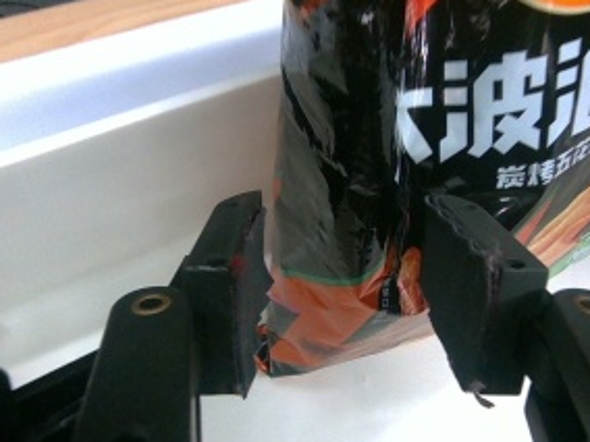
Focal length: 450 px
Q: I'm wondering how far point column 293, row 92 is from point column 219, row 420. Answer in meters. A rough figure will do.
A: 0.14m.
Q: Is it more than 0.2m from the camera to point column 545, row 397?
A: No.
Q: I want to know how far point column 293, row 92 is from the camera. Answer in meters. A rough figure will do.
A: 0.09m.
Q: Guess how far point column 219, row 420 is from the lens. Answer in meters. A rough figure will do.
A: 0.18m.
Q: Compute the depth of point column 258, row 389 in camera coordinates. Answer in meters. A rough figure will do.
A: 0.18m.
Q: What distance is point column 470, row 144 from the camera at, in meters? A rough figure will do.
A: 0.09m.
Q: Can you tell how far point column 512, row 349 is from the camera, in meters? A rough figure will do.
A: 0.08m.
